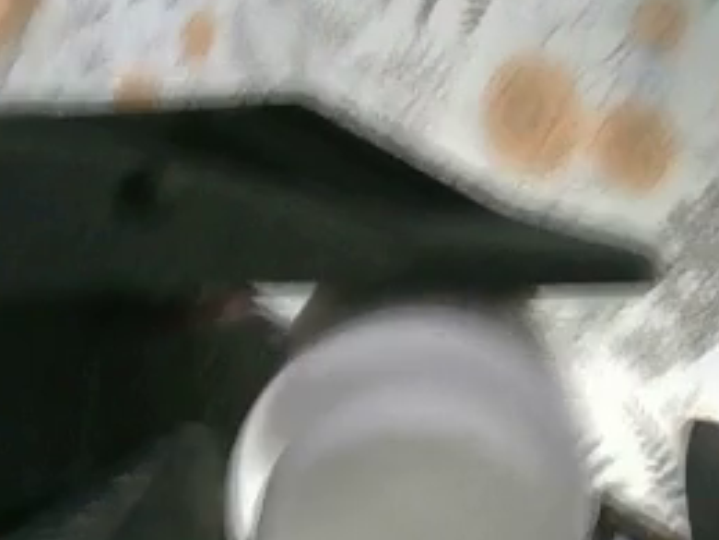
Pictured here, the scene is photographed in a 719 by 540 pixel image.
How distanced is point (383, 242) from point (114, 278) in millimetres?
38

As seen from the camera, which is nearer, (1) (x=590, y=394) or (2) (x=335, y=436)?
(2) (x=335, y=436)

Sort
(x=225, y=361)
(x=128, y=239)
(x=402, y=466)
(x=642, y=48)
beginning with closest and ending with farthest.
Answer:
1. (x=402, y=466)
2. (x=128, y=239)
3. (x=225, y=361)
4. (x=642, y=48)

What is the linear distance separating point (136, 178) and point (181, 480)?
0.054m

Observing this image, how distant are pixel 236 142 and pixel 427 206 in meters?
0.033

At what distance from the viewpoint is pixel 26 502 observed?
18.8cm

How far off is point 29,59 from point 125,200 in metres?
0.466

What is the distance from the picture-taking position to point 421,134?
435 mm

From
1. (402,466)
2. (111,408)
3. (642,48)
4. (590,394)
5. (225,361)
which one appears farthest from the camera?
(590,394)

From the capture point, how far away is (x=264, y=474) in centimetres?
15.8

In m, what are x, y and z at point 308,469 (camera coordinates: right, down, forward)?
(-0.006, 0.023, 0.137)

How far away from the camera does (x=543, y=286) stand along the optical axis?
7.22 inches

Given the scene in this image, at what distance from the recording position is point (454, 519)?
138 millimetres

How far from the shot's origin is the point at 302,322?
18.6 centimetres

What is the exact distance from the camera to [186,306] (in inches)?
8.41

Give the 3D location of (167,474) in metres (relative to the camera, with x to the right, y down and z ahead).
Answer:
(-0.020, 0.021, 0.125)

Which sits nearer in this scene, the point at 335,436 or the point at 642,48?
the point at 335,436

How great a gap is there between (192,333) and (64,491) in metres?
0.036

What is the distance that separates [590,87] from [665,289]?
69 mm

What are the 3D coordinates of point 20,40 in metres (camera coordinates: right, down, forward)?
(-0.166, -0.113, 0.608)

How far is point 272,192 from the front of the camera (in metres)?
0.172

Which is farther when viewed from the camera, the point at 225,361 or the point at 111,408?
the point at 225,361

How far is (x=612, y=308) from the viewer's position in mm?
388
